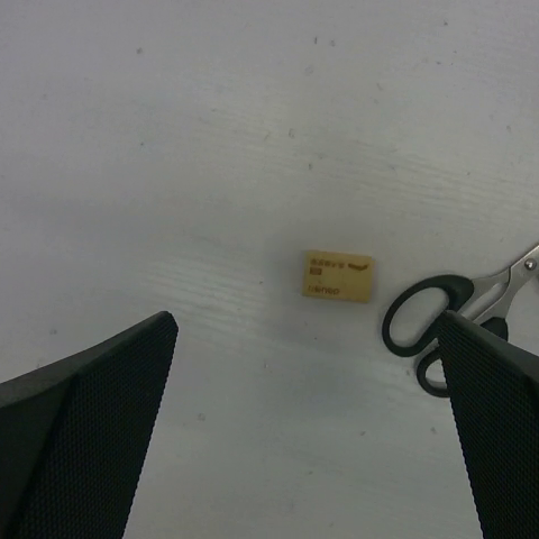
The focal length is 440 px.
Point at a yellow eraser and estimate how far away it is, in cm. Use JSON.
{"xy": [336, 275], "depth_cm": 20.6}
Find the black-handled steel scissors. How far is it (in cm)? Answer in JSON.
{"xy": [464, 291], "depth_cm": 21.1}
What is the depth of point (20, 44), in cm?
22.0
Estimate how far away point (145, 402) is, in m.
0.128
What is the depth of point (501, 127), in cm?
20.4
